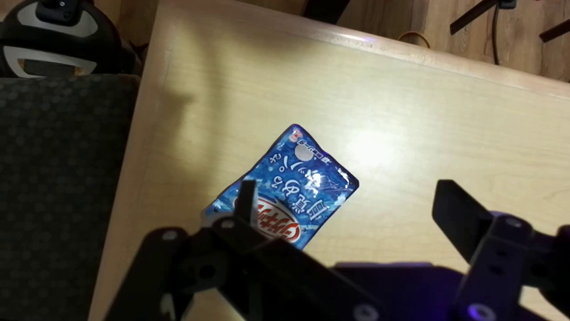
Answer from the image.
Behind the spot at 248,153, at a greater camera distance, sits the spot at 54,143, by 25.4cm.
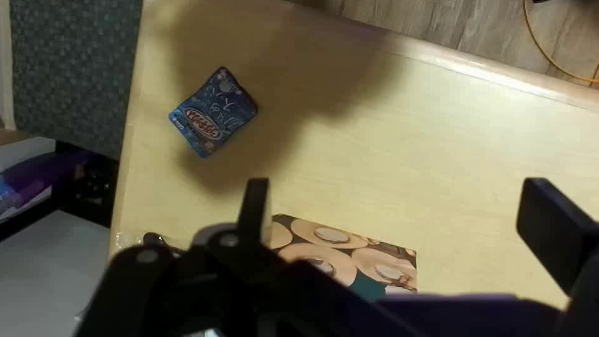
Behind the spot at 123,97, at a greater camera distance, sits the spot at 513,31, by 17.7cm.
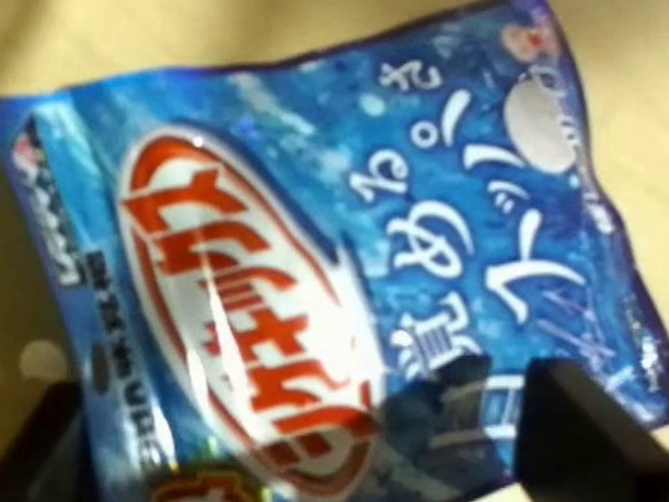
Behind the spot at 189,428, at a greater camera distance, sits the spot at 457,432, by 2.3cm.
